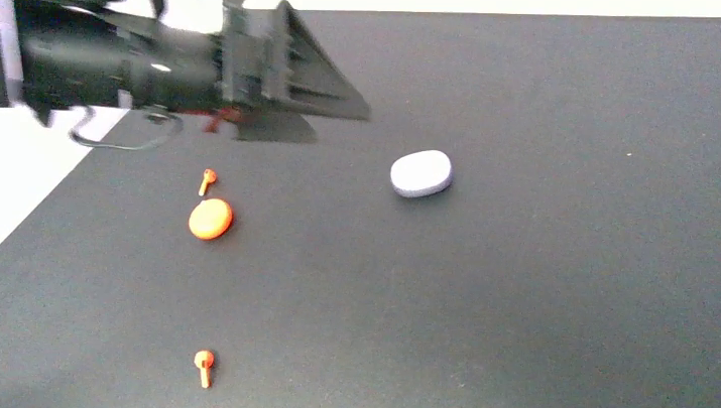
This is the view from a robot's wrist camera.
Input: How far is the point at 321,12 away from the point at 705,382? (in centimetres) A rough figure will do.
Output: Best guess: 70 centimetres.
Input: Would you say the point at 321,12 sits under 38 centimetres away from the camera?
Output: nope
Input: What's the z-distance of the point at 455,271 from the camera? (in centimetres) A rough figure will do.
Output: The point at 455,271 sits about 39 centimetres away.
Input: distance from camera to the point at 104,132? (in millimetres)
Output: 747 millimetres.
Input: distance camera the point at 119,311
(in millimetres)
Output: Roughly 461 millimetres.
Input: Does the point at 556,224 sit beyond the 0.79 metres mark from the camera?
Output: nope
